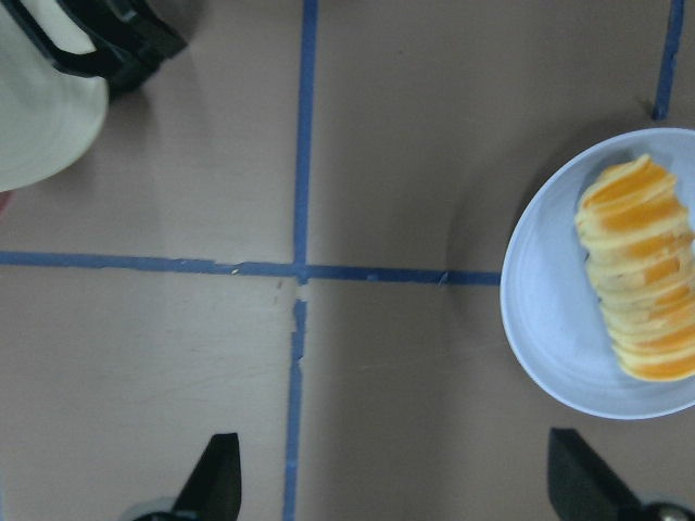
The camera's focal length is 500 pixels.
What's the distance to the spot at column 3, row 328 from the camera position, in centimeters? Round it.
38
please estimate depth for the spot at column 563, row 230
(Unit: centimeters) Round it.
36
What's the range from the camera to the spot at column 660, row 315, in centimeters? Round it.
32
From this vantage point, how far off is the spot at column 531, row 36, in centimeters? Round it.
34
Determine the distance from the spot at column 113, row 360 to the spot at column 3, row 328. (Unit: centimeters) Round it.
9
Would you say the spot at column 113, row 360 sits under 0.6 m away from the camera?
Yes.
